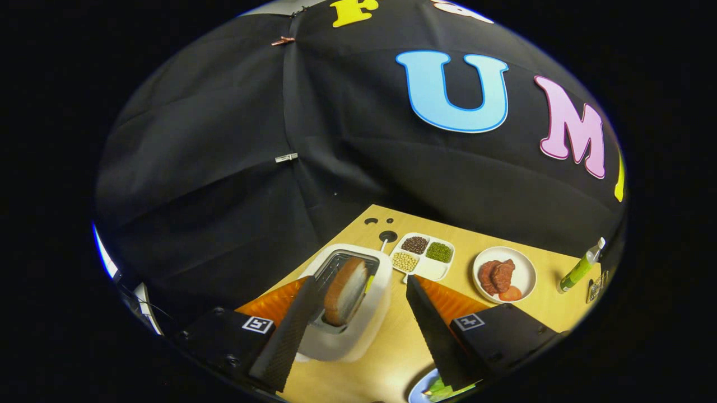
- Can you see whether the white divided tray located at (434, 271) or the spot at pixel (459, 182) is farther from the camera?
- Checking the white divided tray located at (434, 271) against the spot at pixel (459, 182), the farther from the camera turns out to be the spot at pixel (459, 182).
- Camera-wise, the white toaster located at (374, 291) or the spot at pixel (333, 92), which is closer?
- Between the spot at pixel (333, 92) and the white toaster located at (374, 291), the nearer to the camera turns out to be the white toaster located at (374, 291).
- From this vantage point, how far off is the spot at pixel (357, 121)?
- The distance between the lens and the spot at pixel (357, 121) is 571 millimetres.
- How far is the white toaster located at (374, 291) from the white divided tray located at (434, 271)?
- In the real scene, the white toaster located at (374, 291) and the white divided tray located at (434, 271) are separated by 236 millimetres, point to point.
- I want to know how far the spot at pixel (494, 262) is from the camera.
- The camera is separated from the spot at pixel (494, 262) by 360 millimetres.
